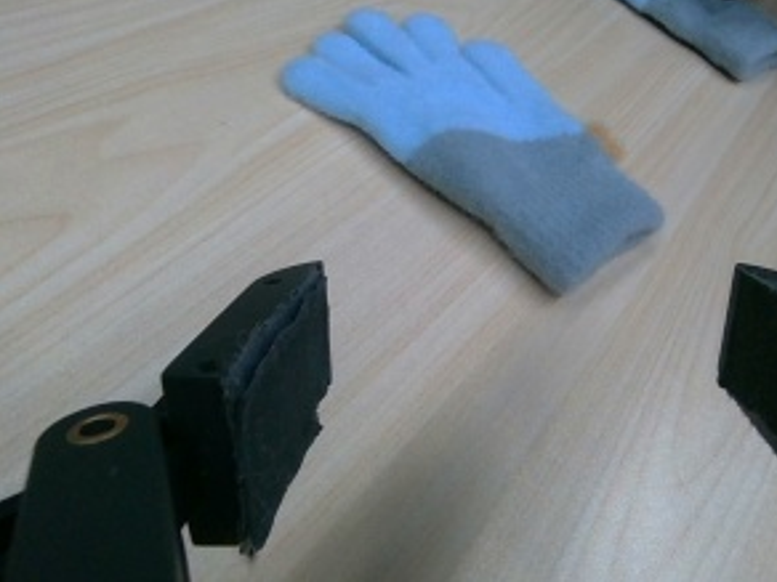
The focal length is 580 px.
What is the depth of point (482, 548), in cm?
13.1
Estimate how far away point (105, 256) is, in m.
0.15
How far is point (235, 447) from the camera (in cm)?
6.7
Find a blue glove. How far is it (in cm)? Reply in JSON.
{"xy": [443, 97], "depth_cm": 20.1}
